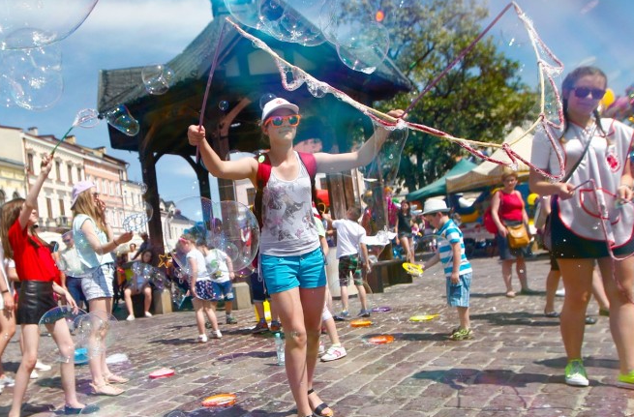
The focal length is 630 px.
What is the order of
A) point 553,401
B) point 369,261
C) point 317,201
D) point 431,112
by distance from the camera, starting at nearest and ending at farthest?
point 553,401 < point 317,201 < point 369,261 < point 431,112

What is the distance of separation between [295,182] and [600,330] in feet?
11.3

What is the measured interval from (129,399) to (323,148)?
24.6 feet

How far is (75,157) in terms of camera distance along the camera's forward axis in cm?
4645

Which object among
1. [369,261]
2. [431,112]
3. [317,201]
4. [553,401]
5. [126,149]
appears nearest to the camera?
[553,401]

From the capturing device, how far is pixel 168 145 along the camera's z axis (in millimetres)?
13776

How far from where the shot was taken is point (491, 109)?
25949mm

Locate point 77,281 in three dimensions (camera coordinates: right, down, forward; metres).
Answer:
(-3.44, 1.04, 8.99)

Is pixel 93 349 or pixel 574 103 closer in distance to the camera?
pixel 574 103

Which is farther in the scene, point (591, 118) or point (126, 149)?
point (126, 149)

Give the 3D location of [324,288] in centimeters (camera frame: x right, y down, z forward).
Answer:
(4, 45, 359)

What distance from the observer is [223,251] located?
4.81m

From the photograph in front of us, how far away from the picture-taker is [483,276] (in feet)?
40.7

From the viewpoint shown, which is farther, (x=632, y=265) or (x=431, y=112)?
(x=431, y=112)

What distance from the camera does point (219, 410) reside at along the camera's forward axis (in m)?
4.17

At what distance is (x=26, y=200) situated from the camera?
4.29 m

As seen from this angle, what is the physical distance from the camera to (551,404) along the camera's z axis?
355 cm

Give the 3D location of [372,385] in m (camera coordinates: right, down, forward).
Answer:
(0.38, 1.22, 4.43)

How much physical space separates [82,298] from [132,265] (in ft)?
8.49

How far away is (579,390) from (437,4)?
1888cm

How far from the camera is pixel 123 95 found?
1169cm

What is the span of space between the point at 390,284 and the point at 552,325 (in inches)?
270

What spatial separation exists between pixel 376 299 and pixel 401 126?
24.7 ft
